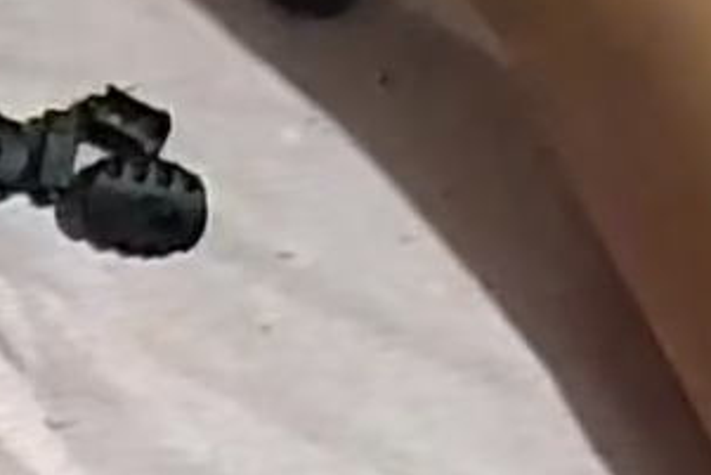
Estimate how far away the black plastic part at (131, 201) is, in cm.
30.8
